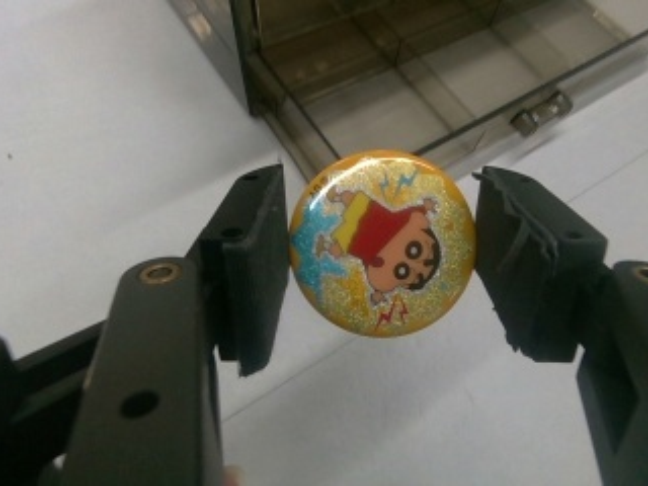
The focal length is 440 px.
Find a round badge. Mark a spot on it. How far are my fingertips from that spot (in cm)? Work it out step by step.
Where the fingertips would meet: at (371, 224), depth ≈ 10.8 cm
Round badge: at (383, 223), depth ≈ 9.5 cm
Ahead = object depth − fingertip depth = 9.5 − 10.8 = -1.3 cm
Right of the fingertips ≈ 0.2 cm
Down from the fingertips ≈ 0.0 cm
Distance = √(ahead² + right² + down²) = √((-1.3)² + 0.2² + 0.0²) = 1.3 cm
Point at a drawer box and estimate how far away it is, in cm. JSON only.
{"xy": [434, 77], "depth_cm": 23.7}
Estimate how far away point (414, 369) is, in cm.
16.7
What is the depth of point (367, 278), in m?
0.096
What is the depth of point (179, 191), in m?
0.192
